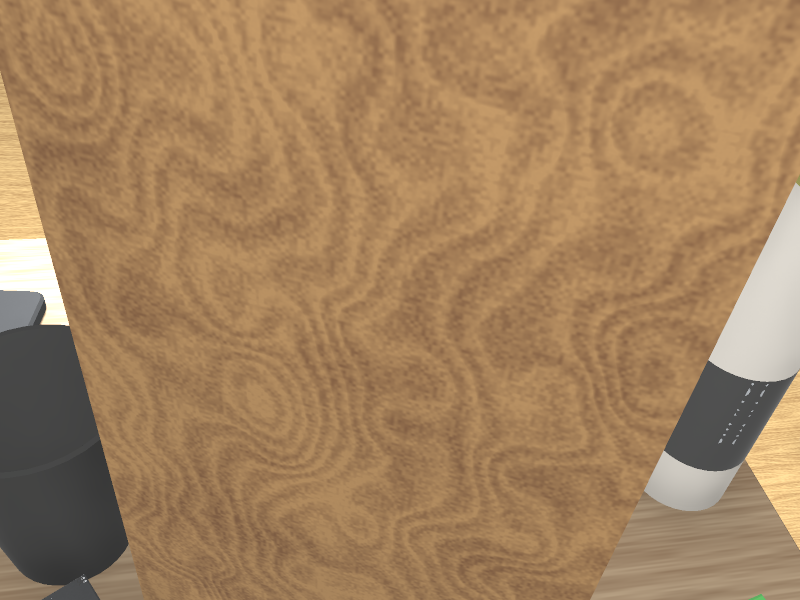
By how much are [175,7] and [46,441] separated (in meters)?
0.33

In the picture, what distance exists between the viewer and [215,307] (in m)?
0.22

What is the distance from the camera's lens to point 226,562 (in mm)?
318

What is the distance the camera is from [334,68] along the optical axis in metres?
0.17

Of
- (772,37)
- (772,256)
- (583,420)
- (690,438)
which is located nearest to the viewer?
(772,37)

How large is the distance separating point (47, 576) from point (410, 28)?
1.172 feet

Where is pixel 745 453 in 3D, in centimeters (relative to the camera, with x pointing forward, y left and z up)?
(44.3, -19.5, -8.6)

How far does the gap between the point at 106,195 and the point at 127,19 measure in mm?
52

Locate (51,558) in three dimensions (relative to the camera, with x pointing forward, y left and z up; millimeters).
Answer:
(381, 169, -125)

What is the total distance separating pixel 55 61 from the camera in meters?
0.18

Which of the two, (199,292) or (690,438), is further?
(690,438)

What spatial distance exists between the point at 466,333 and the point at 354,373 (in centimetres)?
3.9

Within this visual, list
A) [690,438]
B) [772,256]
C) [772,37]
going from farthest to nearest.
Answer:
[690,438] → [772,256] → [772,37]

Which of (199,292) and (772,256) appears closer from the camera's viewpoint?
(199,292)

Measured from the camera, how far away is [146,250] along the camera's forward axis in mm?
216

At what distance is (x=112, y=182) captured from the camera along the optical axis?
0.669 ft

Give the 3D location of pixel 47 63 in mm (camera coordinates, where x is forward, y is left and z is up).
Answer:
(185, 83, 56)

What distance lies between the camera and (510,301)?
0.19m

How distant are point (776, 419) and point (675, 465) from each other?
1.27 m

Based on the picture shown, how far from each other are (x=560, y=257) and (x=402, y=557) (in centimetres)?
14.6

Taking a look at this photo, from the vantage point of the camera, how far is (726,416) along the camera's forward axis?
16.35 inches

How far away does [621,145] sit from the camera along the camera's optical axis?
0.16m
